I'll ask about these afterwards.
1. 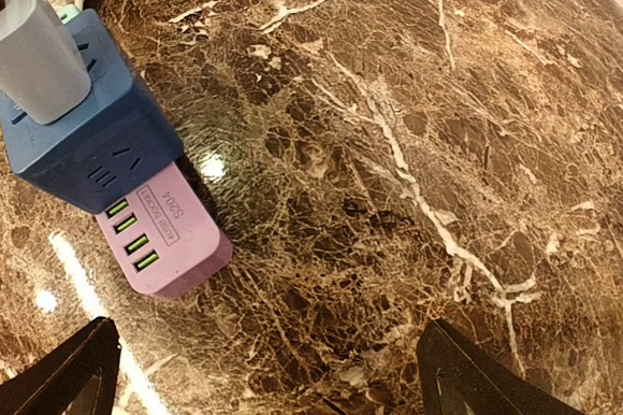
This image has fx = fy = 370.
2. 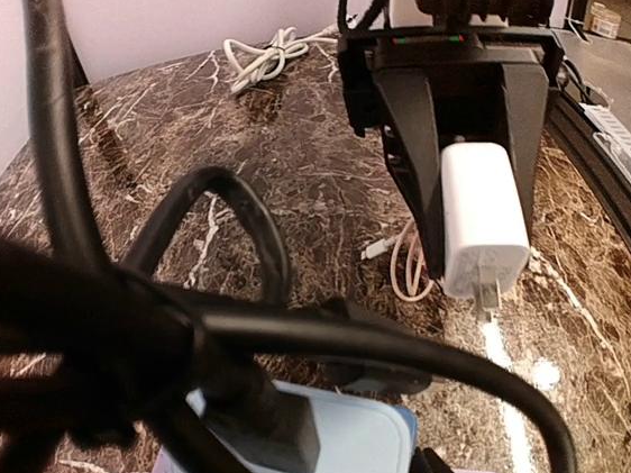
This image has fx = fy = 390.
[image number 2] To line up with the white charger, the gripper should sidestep right.
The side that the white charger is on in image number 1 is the left.
